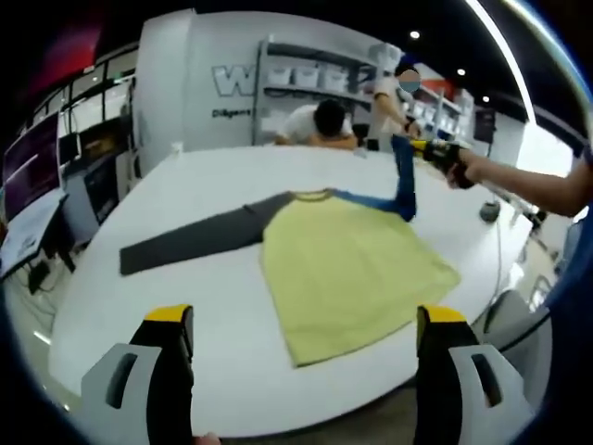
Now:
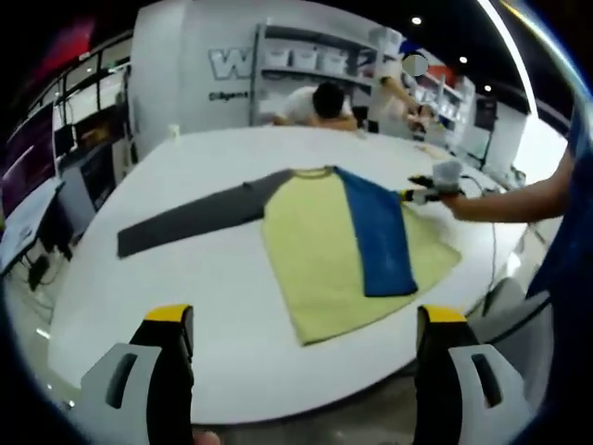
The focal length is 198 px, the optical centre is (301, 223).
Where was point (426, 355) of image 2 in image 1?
on the gripper
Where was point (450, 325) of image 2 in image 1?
on the gripper
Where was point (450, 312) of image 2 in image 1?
on the gripper
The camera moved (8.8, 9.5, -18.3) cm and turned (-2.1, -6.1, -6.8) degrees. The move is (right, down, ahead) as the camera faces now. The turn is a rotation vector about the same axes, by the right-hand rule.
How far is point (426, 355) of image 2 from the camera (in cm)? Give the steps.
Same point in image 1: it moves with the camera, so can't triangulate
Estimated depth ≈ 6.0 cm
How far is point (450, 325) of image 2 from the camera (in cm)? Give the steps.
Same point in image 1: it moves with the camera, so can't triangulate
Estimated depth ≈ 6.5 cm
